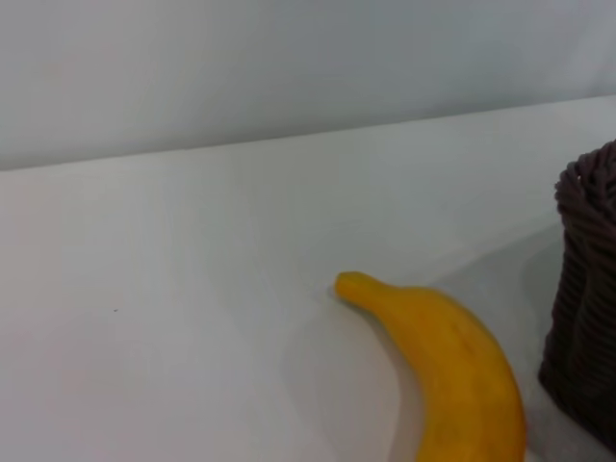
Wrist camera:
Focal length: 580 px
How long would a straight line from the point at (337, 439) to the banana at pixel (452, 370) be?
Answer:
5.4 centimeters
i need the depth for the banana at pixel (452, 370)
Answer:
23.3 centimeters
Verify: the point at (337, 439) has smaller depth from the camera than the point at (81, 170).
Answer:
yes
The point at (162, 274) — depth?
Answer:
29.8 centimeters
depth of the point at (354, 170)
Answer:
39.7 centimeters
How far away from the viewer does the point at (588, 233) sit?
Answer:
19.7 centimeters
